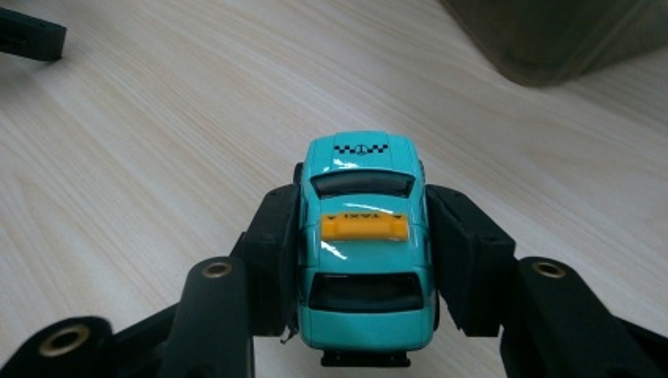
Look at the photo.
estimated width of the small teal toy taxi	3.2 cm
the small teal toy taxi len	5.7 cm
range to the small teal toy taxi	8.1 cm
